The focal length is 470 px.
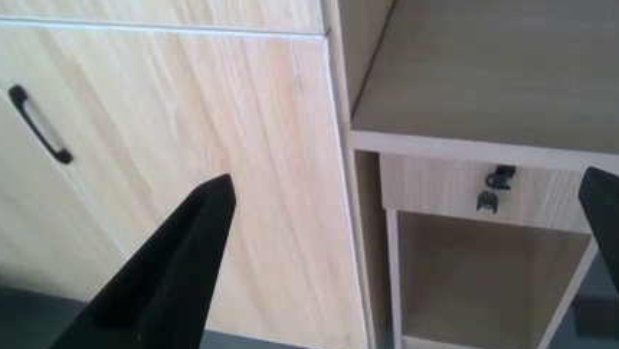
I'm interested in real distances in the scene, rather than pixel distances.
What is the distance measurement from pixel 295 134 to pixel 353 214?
0.146 m

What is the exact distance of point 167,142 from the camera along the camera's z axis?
0.588 metres

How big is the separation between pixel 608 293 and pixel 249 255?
2.639ft

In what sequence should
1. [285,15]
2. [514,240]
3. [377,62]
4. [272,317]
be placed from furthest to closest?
[514,240]
[272,317]
[377,62]
[285,15]

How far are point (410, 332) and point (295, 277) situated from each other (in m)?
0.303

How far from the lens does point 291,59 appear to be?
1.494 feet

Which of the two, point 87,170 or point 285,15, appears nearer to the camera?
point 285,15

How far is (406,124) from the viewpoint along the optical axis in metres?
0.492

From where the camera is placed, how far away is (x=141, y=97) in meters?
0.546

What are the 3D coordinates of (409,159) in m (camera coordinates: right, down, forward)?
(0.112, -0.016, 0.514)

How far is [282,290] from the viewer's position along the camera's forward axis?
0.778 metres

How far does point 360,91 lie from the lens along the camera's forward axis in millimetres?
537

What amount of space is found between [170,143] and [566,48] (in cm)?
48.5

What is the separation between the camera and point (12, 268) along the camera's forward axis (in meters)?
1.037

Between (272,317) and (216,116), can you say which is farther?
(272,317)

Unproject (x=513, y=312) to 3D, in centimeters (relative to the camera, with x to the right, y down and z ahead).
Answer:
(40.0, 26.9, 87.5)

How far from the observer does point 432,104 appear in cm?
50.8

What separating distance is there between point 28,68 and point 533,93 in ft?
1.819

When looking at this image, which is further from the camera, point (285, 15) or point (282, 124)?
point (282, 124)

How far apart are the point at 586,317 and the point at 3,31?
3.614 feet

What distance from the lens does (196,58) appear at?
48.6 centimetres

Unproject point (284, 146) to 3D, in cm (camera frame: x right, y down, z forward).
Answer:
(-2.5, -3.0, 53.7)

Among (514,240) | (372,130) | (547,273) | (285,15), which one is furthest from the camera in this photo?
(514,240)
